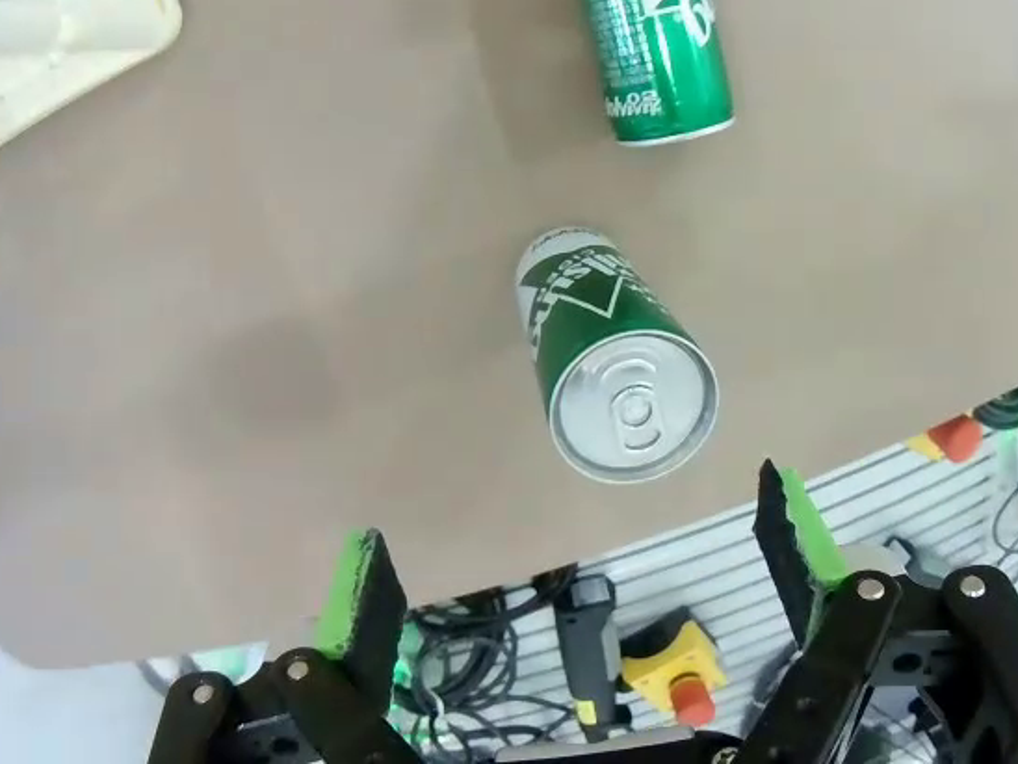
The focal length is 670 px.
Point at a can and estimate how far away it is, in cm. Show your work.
Position in the image: (630, 383)
Edges: (535, 371), (686, 333)
Size in pixels = sqrt((686 - 535)^2 + (371 - 333)^2) = 156 px
Physical size ≈ 4.8 cm
Distance from the camera = focal length * physical size / size in pixels = 670 * 4.8 / 156 = 20.6 cm
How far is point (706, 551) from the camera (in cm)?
56.9
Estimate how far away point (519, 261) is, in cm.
30.8
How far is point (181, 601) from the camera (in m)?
0.363
